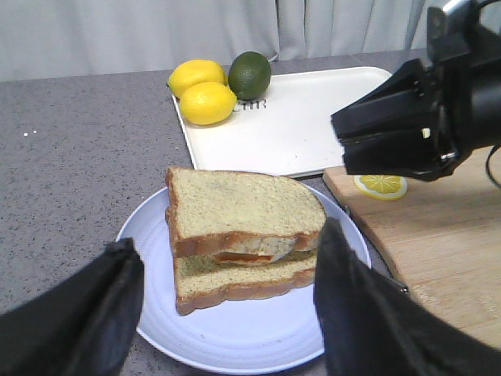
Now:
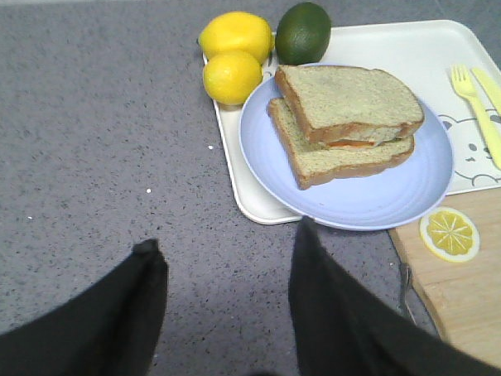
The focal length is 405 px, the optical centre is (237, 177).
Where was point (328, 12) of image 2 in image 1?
[274, 74]
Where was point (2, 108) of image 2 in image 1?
[4, 134]
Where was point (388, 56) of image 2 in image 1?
[323, 94]
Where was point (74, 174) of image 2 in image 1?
[59, 169]
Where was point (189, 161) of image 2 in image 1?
[158, 159]
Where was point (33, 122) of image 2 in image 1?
[28, 141]
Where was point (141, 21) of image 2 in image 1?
[124, 83]
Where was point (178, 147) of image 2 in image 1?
[149, 150]
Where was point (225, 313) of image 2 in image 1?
hidden
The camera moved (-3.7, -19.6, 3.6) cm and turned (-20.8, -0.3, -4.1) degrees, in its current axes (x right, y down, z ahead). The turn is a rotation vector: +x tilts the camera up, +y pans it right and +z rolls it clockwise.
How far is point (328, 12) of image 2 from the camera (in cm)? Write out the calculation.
Same point in image 1: (274, 74)
Lens distortion: small
Without the rotation = (274, 74) rotated by (20.8, 0.3, 4.1) degrees = (298, -103)
Parallax in y = -103 - 12 = -115 px
Pixels from centre = -103 - 177 = -280 px
Depth = (focal length * move down - pixels from centre * move ahead) / parallax = (405 * (-19.6) - (-280) * 3.6) / (-115) = (-7938 - (-1008)) / (-115) = -6930 / (-115) = 60.3 cm
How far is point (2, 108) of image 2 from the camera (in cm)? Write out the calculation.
Same point in image 1: (4, 134)
Lens distortion: small
Without the rotation = (4, 134) rotated by (20.8, 0.3, 4.1) degrees = (-12, -47)
Parallax in y = -47 - 108 = -155 px
Pixels from centre = -47 - 177 = -224 px
Depth = (focal length * move down - pixels from centre * move ahead) / parallax = (405 * (-19.6) - (-224) * 3.6) / (-155) = (-7938 - (-806.4)) / (-155) = -7131.6 / (-155) = 46.0 cm
